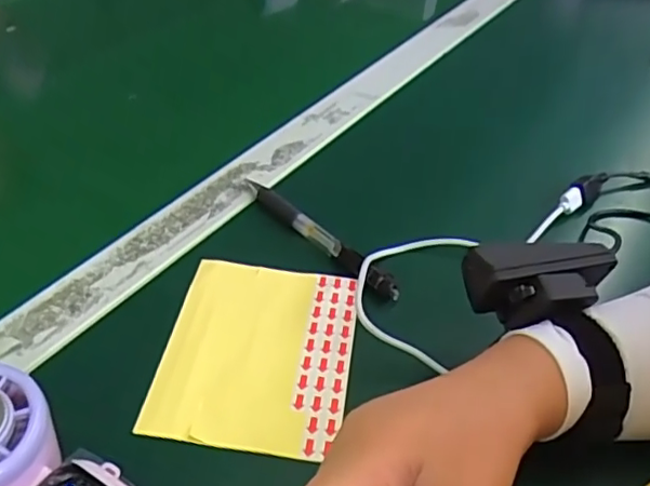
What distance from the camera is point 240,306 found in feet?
1.18

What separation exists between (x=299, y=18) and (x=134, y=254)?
63.6cm

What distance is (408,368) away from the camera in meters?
0.34

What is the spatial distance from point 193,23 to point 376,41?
1.051 ft

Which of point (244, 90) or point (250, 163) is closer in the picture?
point (250, 163)

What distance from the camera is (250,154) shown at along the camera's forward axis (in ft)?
1.55

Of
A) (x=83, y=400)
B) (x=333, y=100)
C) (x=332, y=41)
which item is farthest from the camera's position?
(x=332, y=41)

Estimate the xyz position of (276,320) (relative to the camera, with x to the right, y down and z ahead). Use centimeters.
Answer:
(-2.8, 4.5, 36.2)

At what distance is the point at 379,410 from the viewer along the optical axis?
9.87 inches

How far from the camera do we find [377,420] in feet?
0.81

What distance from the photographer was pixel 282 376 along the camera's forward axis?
334 mm

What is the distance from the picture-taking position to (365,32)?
3.134ft

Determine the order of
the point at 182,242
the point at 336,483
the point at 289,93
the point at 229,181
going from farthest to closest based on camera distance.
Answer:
the point at 289,93, the point at 229,181, the point at 182,242, the point at 336,483

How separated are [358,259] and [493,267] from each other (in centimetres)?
10.9

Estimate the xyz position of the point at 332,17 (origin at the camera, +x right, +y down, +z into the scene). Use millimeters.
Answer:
(11, -334, 925)

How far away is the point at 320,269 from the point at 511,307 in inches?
5.08

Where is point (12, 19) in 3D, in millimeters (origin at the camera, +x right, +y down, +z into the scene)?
(-434, -310, 867)

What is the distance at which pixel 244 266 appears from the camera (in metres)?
0.39

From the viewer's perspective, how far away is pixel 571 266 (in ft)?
0.99

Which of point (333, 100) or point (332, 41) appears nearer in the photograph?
point (333, 100)

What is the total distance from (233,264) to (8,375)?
0.505 ft

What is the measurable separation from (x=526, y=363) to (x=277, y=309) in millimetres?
152

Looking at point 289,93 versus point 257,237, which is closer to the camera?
point 257,237
